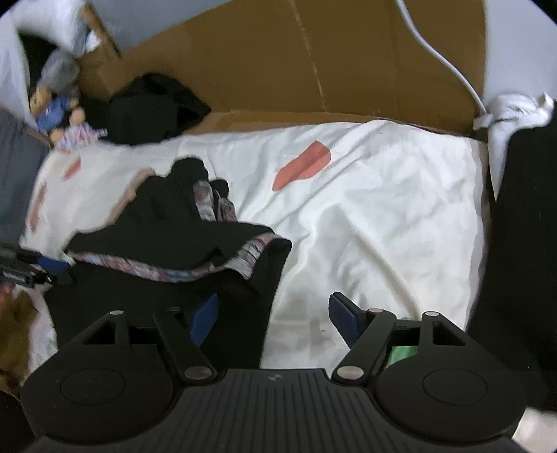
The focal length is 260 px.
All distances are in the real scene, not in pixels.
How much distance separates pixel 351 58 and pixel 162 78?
0.400 metres

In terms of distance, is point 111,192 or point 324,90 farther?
point 111,192

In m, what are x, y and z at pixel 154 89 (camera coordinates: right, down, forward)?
(-0.264, -0.320, 0.454)

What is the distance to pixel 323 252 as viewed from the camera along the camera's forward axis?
232 millimetres

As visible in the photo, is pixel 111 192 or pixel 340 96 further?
pixel 111 192

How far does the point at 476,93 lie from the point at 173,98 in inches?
21.33

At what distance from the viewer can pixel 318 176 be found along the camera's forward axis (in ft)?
0.899

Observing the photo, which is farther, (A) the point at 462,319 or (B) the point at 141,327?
(A) the point at 462,319

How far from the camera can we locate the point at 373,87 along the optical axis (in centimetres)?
28.8

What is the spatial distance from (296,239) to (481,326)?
7.19 inches

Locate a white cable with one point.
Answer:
(449, 66)

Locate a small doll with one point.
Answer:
[54, 115]

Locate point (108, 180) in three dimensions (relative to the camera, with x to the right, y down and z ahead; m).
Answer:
(-0.354, -0.119, 0.461)

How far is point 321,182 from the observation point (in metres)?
0.269

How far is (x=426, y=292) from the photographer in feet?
0.593

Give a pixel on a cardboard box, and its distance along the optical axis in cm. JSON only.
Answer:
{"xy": [313, 63], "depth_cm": 30.0}

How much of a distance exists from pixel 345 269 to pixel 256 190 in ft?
0.464

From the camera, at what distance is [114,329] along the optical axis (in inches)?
2.90

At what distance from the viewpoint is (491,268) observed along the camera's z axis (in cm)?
15.9

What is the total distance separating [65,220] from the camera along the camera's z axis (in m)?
0.449
